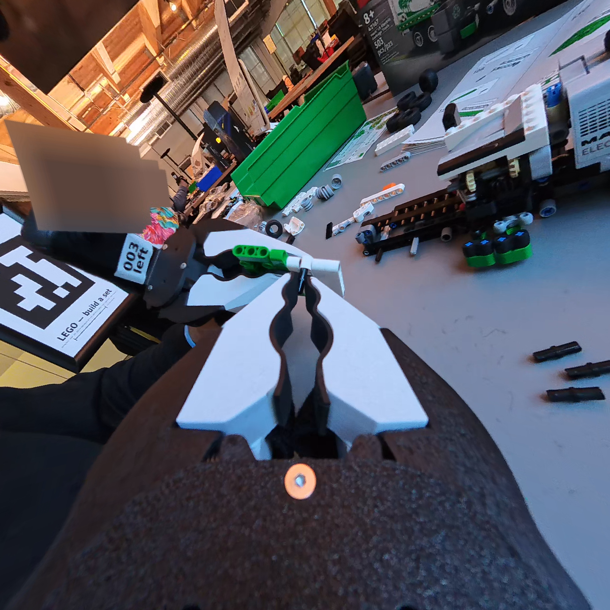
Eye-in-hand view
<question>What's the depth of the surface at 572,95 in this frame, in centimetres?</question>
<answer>11.6 cm</answer>
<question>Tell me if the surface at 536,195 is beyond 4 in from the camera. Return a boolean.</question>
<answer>true</answer>
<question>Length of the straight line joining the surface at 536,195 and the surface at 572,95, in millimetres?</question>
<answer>58 mm</answer>
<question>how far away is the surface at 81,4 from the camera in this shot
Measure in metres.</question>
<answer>2.763 m</answer>
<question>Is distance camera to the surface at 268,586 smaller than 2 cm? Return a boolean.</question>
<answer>false</answer>
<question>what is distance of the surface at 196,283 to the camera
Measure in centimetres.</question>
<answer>19.9 cm</answer>
